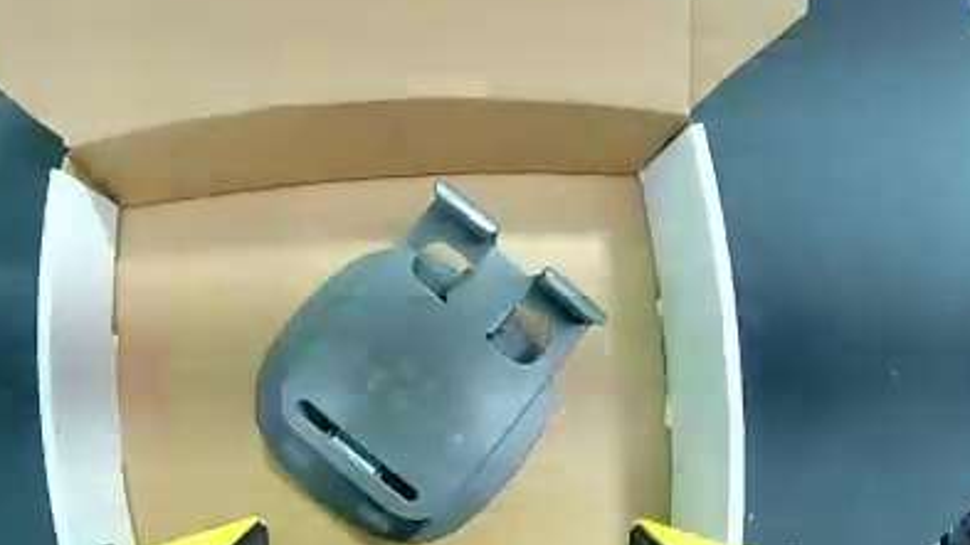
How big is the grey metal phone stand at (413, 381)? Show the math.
Physical span ≈ 8.9 cm
Opposite edges: (319, 502), (509, 259)
Span in the image = √((509 - 319)² + (502 - 259)²) = 308 px
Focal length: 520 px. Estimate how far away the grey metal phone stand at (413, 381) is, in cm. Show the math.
Depth = focal length × physical span / span in the image = 520 × 8.9 / 308 = 15.0 cm
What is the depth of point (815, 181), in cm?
17.7
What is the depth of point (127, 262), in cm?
15.4
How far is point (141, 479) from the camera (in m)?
0.149
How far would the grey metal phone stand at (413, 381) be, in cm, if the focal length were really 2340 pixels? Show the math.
Depth = focal length × physical span / span in the image = 2340 × 8.9 / 308 = 67.6 cm
